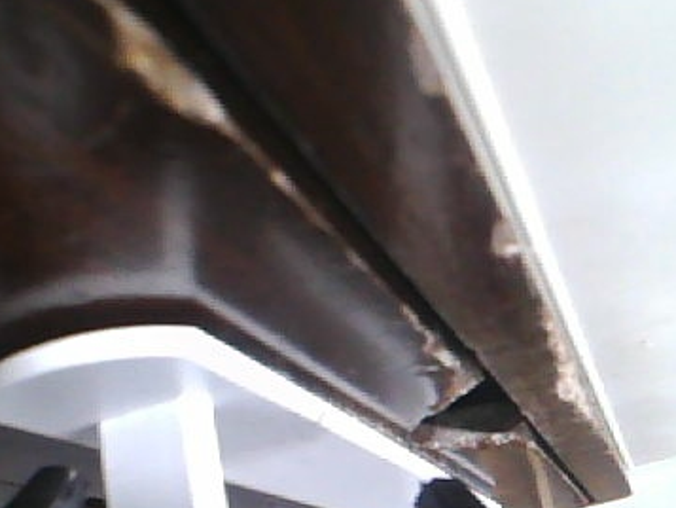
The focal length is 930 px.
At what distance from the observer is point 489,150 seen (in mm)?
92

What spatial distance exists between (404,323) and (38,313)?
47mm

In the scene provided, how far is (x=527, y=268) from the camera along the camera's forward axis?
4.38 inches

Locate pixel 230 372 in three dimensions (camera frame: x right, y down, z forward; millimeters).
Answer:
(-13, 14, 111)

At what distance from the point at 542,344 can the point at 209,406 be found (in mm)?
52

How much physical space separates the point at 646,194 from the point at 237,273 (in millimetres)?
55

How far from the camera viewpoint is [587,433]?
21.2cm

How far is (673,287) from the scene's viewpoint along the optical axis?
0.509 feet

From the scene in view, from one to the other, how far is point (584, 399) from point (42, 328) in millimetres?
121

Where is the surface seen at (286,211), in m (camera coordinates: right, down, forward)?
(-0.005, -0.004, 0.085)

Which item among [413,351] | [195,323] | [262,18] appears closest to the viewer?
[262,18]

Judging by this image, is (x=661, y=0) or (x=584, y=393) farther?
(x=584, y=393)

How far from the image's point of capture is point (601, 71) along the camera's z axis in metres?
0.091

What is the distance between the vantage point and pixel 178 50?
6.1cm

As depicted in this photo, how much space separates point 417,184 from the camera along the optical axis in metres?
0.085

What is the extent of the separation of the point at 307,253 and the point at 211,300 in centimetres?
1.3

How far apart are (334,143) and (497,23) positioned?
17 millimetres

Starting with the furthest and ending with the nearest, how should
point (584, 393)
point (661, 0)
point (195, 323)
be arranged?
1. point (584, 393)
2. point (195, 323)
3. point (661, 0)

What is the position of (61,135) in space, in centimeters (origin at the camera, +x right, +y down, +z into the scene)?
(-2.0, -0.9, 6.6)

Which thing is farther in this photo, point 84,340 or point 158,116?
point 84,340

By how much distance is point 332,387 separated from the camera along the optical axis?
0.139 metres

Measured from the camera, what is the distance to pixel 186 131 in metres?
0.070
